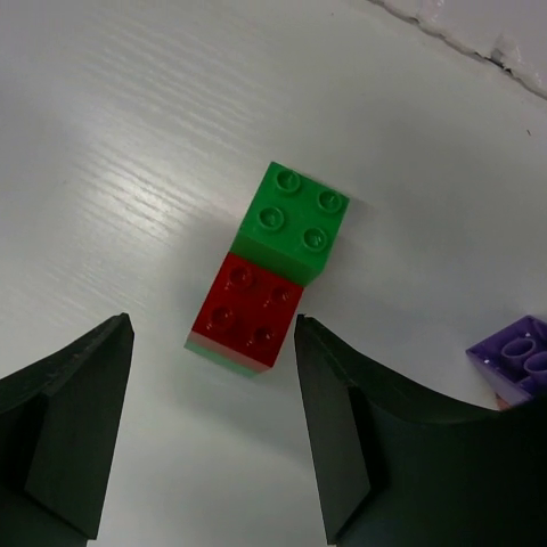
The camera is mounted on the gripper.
In this photo, which way must the purple lego seen at x=529, y=359 travel vertically to reach the green studded square brick seen at x=291, y=225: up or down?
Up
If the robot picked up the purple lego seen at x=529, y=359, would it need to carry it left or right to reach the red lego seen at x=250, y=304?
Left
Which way — left or right — should the gripper slide to line up with the green studded square brick seen at x=291, y=225?
Right
